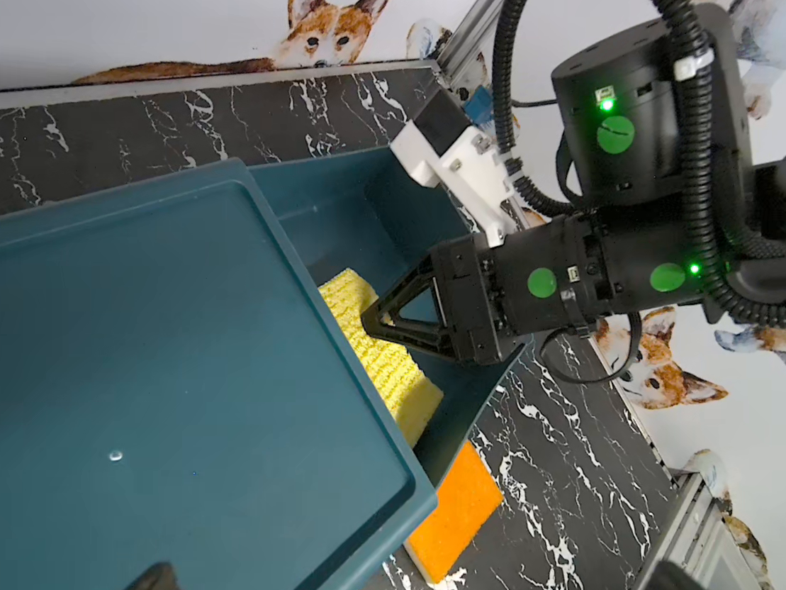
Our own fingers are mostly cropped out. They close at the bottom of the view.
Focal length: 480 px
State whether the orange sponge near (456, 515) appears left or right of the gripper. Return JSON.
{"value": "right"}

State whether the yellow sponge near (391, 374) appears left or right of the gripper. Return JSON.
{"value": "left"}

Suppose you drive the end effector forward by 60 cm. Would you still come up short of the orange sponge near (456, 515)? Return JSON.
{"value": false}

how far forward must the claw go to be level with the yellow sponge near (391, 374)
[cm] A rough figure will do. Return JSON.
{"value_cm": 19}

